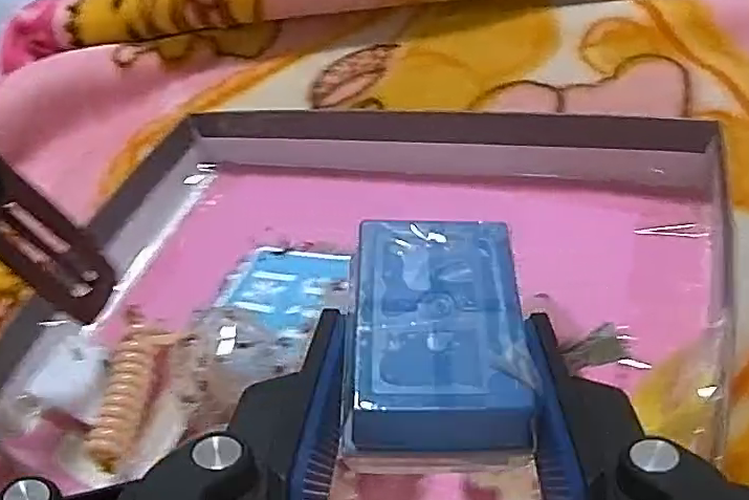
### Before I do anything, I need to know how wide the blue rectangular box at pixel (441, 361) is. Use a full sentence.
In reality, the blue rectangular box at pixel (441, 361) is 1.1 inches wide.

